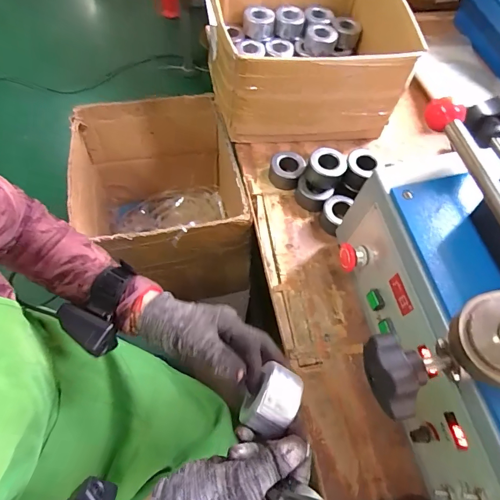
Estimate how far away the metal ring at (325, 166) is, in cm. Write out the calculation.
Endpoints: (305, 169), (346, 169)
Physical span ≈ 6.9 cm
Apparent span = 346 - 305 = 41 px
Focal length ≈ 370 px
Depth = focal length × physical span / apparent span = 370 × 6.9 / 41 = 62.3 cm
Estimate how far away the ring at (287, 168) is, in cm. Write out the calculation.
Endpoints: (287, 151), (287, 190)
Physical span ≈ 6.9 cm
Apparent span = 190 - 151 = 39 px
Depth = focal length × physical span / apparent span = 370 × 6.9 / 39 = 65.5 cm
